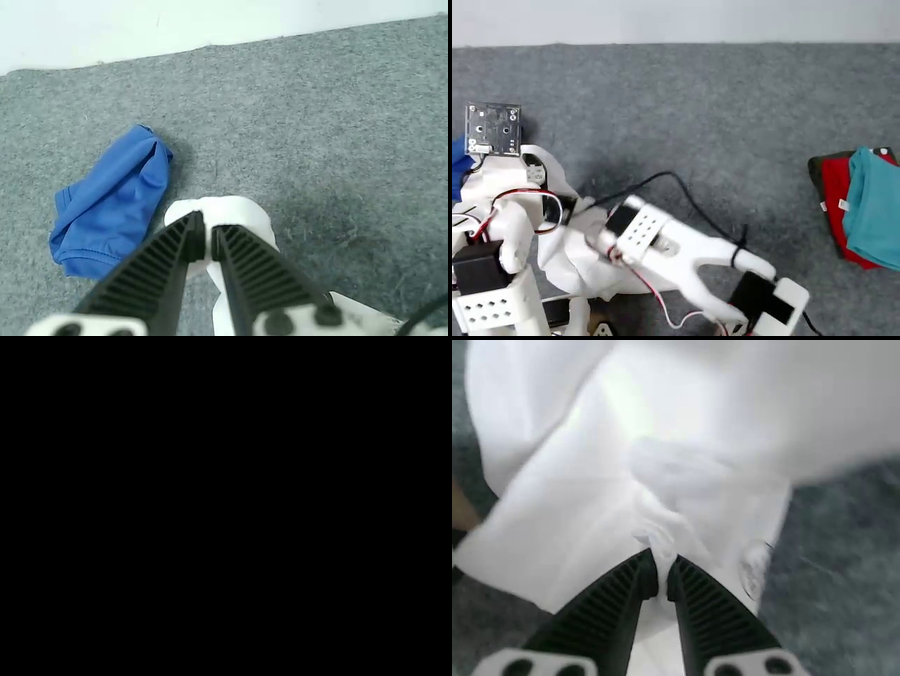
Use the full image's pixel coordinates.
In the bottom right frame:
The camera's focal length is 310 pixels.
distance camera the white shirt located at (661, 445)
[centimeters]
13.3

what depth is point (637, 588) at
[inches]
4.3

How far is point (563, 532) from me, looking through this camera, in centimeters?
14.0

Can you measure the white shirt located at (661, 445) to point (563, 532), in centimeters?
5.8

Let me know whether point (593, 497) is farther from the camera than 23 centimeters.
no

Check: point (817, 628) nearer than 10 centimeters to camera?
no

